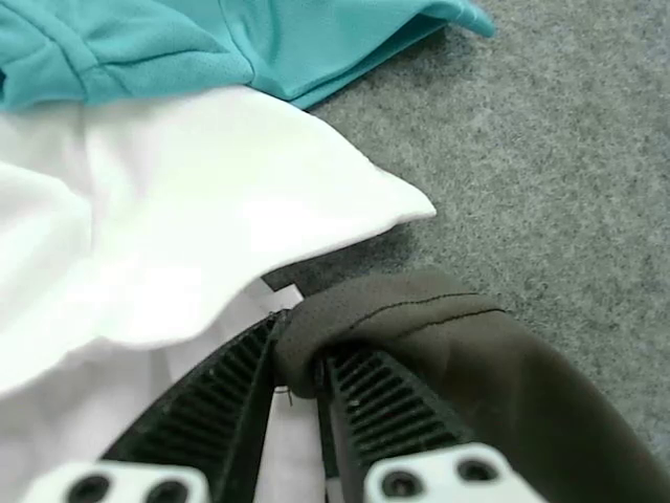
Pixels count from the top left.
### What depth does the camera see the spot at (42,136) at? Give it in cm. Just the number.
12.1

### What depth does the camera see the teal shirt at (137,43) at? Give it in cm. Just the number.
13.0

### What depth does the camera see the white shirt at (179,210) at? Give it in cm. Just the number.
12.8

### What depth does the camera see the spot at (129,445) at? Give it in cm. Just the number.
8.3

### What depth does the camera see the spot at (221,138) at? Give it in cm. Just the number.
13.8

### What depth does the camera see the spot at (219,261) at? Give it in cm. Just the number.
12.0

